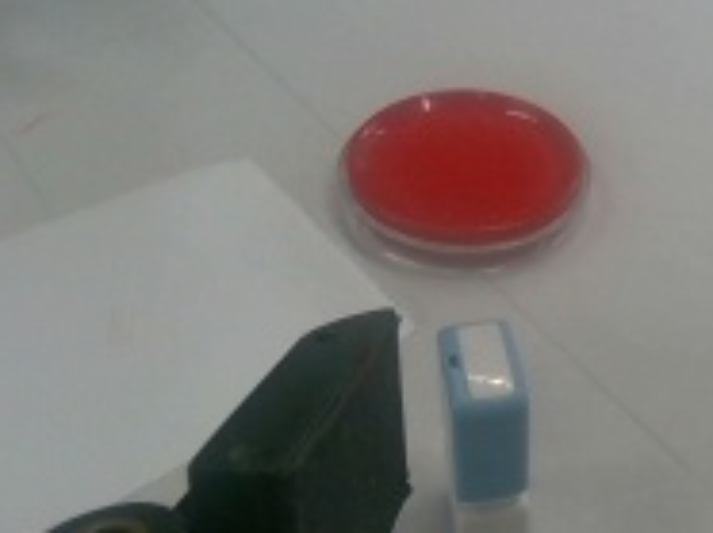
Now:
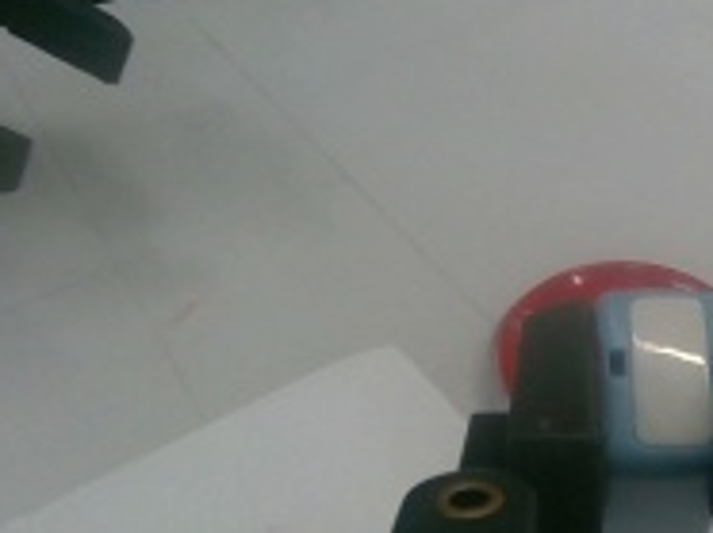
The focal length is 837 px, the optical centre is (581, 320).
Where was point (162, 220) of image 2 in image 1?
[9, 33]
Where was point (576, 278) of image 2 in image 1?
[427, 103]
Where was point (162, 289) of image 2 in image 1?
[8, 96]
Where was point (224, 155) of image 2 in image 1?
out of view
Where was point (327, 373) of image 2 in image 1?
[179, 178]
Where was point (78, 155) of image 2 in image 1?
out of view
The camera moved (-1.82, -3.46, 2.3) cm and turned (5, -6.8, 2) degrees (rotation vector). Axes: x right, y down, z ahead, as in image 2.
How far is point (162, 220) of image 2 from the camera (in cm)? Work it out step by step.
Match in image 1: (9, 33)
Lens distortion: small
Without the rotation = (9, 33) rotated by (-5, 6.8, -2) degrees = (148, 145)
Parallax in y = 145 − 220 = -75 px
Pixels from centre = 145 − 320 = -175 px
Depth = (focal length × move down − pixels from centre × move ahead) ÷ parallax = (837 × (-3.46) − (-175) × 2.3) ÷ (-75) = (-2896.02 − (-402.5)) ÷ (-75) = -2493.52 ÷ (-75) = 33.2 cm
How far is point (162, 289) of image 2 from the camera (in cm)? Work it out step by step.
Match in image 1: (8, 96)
Lens distortion: small
Without the rotation = (8, 96) rotated by (-5, 6.8, -2) degrees = (146, 202)
Parallax in y = 202 − 289 = -87 px
Pixels from centre = 202 − 320 = -118 px
Depth = (focal length × move down − pixels from centre × move ahead) ÷ parallax = (837 × (-3.46) − (-118) × 2.3) ÷ (-87) = (-2896.02 − (-271.4)) ÷ (-87) = -2624.62 ÷ (-87) = 30.2 cm
